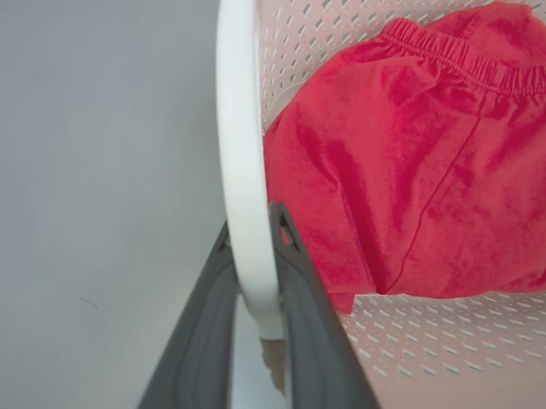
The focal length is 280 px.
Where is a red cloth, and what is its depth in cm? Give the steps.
Location: (441, 163)
Edges: (415, 23), (461, 296)
Size in the image = sqrt((461 - 415)**2 + (296 - 23)**2) = 277 px
True size ~ 16.8 cm
Depth = focal length * true size / size in the image = 280 * 16.8 / 277 = 17.0 cm
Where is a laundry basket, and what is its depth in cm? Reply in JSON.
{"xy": [496, 350], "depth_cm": 14.5}
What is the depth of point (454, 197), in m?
0.161
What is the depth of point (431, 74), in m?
0.166
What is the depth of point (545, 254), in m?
0.149
